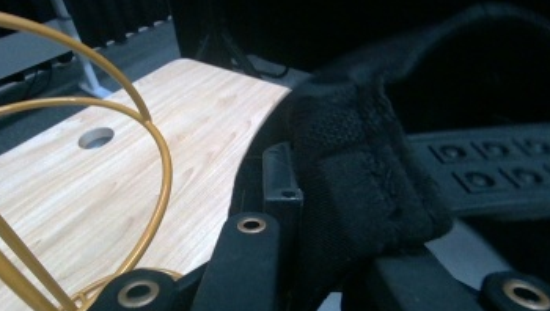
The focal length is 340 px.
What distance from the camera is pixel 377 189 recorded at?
0.076 m

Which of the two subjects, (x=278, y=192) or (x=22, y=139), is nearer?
(x=278, y=192)

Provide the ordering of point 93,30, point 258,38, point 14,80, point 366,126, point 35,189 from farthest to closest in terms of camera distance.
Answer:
1. point 93,30
2. point 14,80
3. point 258,38
4. point 35,189
5. point 366,126

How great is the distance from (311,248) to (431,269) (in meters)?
0.024

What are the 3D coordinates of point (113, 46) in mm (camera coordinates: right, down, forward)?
(-1072, -727, 2226)

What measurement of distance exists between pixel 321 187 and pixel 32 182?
1.480 ft

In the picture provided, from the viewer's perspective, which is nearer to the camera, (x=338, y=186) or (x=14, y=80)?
(x=338, y=186)

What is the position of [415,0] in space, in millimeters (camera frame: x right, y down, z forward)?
(440, -486, 1084)

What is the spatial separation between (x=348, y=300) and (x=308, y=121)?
0.045m

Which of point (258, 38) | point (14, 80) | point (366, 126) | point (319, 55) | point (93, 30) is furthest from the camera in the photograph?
point (93, 30)

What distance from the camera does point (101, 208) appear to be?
371 mm

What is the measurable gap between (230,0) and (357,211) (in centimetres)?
159.2

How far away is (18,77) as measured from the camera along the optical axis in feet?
5.933

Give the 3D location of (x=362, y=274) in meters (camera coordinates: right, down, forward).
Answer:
(0.018, 0.024, 0.070)

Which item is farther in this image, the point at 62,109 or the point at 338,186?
the point at 62,109

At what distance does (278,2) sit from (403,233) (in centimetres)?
151.4

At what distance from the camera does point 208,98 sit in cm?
53.9

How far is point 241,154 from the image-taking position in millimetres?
432

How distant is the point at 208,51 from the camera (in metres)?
1.537

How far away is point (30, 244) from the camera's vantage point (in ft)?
1.107

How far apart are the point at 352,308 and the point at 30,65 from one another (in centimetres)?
185.1

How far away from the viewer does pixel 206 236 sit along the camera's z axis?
338 mm

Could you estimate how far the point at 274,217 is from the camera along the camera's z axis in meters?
0.079
